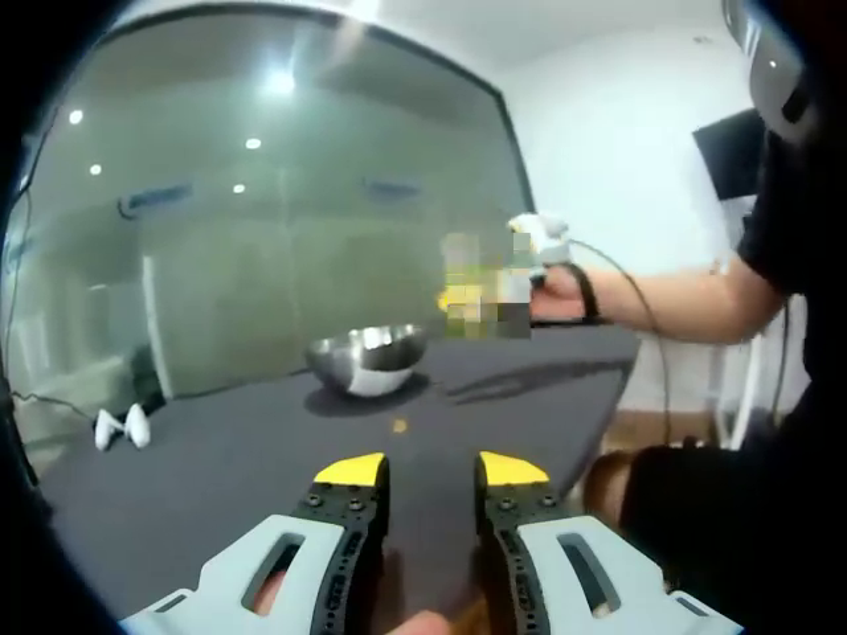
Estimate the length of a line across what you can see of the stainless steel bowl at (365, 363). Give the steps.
Actual size: about 16.5 cm
Opposite edges: (308, 367), (422, 358)
Size in pixels = sqrt((422 - 308)^2 + (367 - 358)^2) = 114 px
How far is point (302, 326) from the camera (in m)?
0.738
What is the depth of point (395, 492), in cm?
18.8
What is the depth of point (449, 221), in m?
1.102
